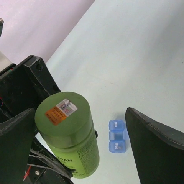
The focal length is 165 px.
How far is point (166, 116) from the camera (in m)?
0.418
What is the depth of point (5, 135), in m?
0.090
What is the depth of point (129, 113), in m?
0.140
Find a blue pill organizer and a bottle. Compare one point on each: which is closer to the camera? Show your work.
Blue pill organizer: at (117, 136), depth ≈ 43.9 cm
Bottle: at (69, 126), depth ≈ 13.1 cm
Depths: 13.1 < 43.9
Answer: bottle
